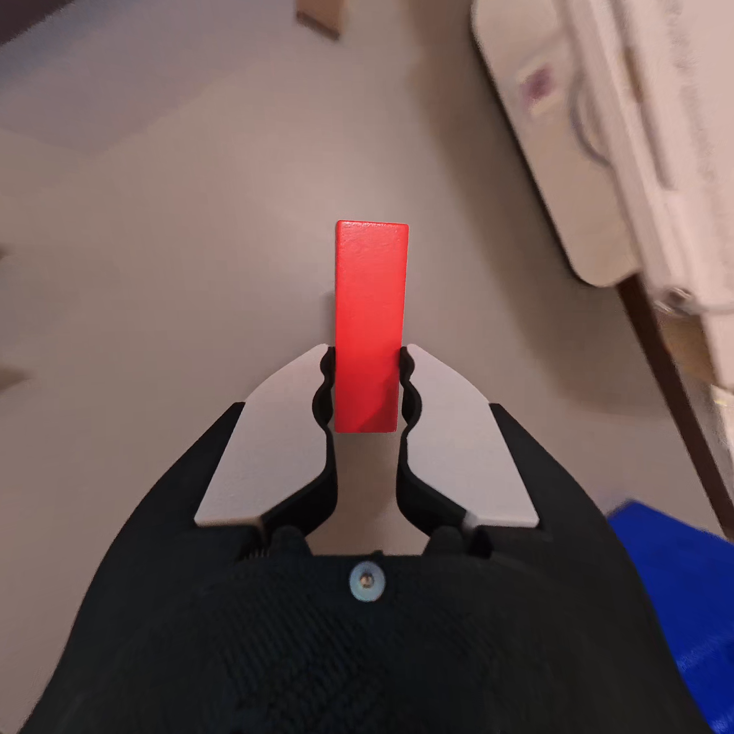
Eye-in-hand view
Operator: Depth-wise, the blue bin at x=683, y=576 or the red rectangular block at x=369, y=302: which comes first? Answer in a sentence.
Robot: The red rectangular block is nearer.
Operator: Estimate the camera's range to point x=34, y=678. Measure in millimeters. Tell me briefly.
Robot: Looks like 225 millimeters.
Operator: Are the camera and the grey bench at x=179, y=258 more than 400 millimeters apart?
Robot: No.
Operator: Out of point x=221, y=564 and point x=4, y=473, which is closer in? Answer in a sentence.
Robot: That's point x=221, y=564.
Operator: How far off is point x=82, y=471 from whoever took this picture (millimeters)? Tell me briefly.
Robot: Depth: 210 millimeters.
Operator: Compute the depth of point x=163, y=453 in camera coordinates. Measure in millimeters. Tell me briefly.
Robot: Around 217 millimeters.
